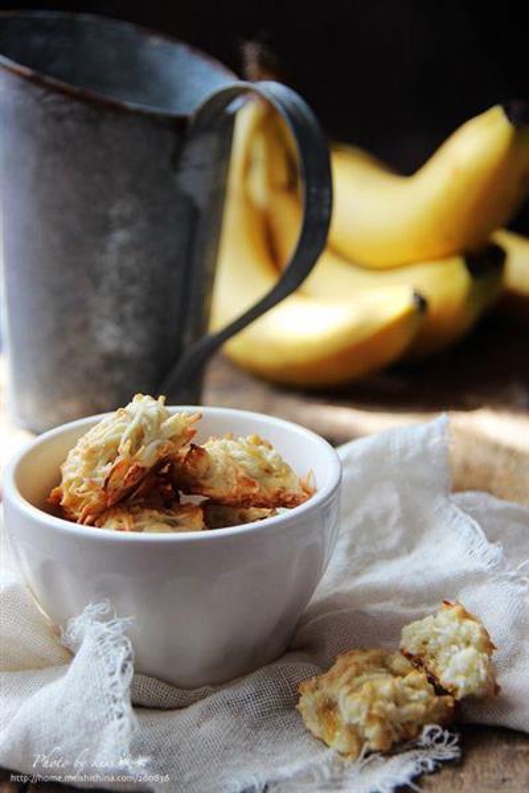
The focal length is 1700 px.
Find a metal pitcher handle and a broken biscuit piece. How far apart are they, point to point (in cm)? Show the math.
Metal pitcher handle: at (310, 208), depth ≈ 68.2 cm
Broken biscuit piece: at (370, 702), depth ≈ 51.5 cm
Offset in the image plane ≈ 16.9 cm
Depth offset = 68.2 − 51.5 = 16.7 cm
Straight-line distance = √(offset in the image plane² + depth offset²) = √(16.9² + 16.7²) = 23.8 cm
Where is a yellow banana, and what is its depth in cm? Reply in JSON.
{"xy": [429, 278], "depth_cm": 85.4}
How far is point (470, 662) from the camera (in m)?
0.529
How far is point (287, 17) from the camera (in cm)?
100.1
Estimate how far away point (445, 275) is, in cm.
85.2
